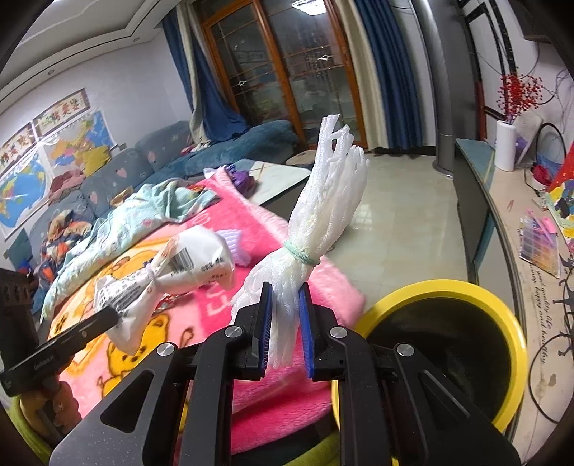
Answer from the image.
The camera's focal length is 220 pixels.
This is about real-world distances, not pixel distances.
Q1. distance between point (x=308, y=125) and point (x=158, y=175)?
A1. My estimate is 1.84 m.

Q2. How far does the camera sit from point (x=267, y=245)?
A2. That's 0.36 m.

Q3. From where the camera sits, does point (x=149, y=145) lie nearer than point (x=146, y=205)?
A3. nope

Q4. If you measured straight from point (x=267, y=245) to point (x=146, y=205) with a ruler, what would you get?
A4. The distance is about 0.46 m.

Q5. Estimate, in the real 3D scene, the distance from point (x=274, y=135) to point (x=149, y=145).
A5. Straight line: 1.72 m.

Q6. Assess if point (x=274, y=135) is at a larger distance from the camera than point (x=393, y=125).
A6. yep

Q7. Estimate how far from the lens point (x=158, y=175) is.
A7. It's 2.16 m away.

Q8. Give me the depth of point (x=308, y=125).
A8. Around 2.34 m.

